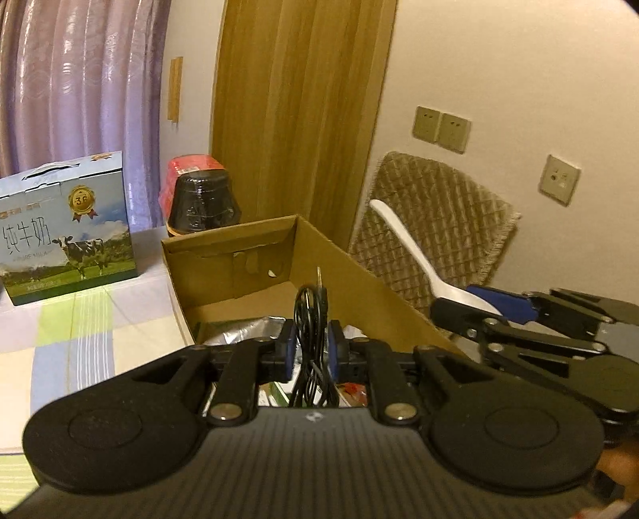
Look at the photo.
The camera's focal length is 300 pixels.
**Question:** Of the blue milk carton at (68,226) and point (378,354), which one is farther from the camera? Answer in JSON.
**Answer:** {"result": "blue milk carton at (68,226)"}

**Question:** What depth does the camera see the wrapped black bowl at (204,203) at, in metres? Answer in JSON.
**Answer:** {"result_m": 0.421}

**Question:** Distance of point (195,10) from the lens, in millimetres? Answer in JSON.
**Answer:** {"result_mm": 570}

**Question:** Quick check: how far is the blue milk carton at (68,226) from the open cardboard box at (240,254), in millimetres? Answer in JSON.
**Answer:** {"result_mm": 281}

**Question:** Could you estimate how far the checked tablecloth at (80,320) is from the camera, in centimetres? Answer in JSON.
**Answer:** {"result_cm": 34.6}

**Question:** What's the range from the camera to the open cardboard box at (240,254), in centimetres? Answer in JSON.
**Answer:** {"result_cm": 41.7}

